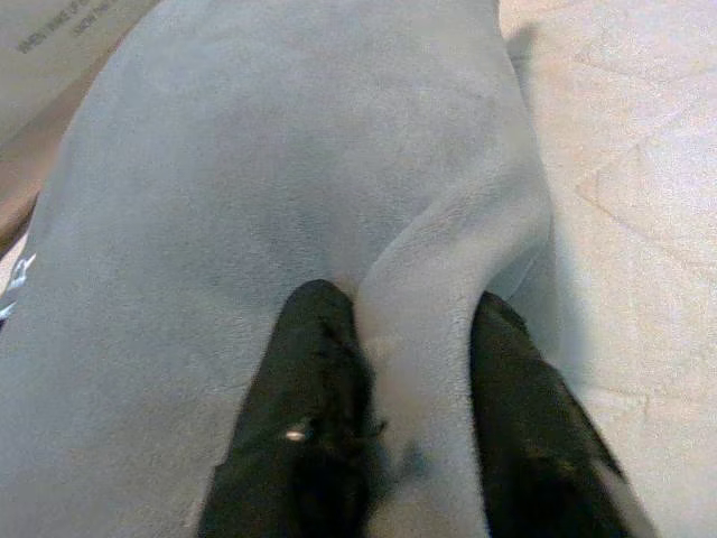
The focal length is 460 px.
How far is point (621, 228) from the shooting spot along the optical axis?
0.200m

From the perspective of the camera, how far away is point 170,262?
107 mm

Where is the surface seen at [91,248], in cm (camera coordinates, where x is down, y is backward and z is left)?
(-0.5, -12.0, 6.9)

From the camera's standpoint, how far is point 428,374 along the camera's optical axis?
0.219 feet

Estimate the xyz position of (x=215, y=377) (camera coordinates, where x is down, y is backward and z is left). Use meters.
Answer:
(0.022, -0.092, 0.028)

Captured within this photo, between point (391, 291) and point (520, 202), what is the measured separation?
40 mm

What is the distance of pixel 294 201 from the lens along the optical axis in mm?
105

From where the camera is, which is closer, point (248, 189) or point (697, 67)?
point (248, 189)

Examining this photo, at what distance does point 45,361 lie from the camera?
0.107 m

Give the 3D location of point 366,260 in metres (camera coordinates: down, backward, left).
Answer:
(-0.001, -0.096, -0.003)

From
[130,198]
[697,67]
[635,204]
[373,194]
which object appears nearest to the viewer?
[373,194]

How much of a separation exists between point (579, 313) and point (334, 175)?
13.1cm

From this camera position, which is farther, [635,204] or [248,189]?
[635,204]

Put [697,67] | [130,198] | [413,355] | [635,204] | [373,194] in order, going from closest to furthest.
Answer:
[413,355]
[373,194]
[130,198]
[635,204]
[697,67]

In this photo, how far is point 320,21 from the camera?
132 millimetres

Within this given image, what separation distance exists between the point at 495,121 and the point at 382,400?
7.8 cm

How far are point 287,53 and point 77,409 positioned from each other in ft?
0.336

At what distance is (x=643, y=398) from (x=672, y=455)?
0.75 inches

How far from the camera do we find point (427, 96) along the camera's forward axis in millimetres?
112

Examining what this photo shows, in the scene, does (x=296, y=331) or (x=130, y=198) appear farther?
(x=130, y=198)

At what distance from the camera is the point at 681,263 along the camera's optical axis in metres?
0.180

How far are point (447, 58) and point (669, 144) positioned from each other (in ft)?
0.510

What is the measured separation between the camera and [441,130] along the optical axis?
10.6cm
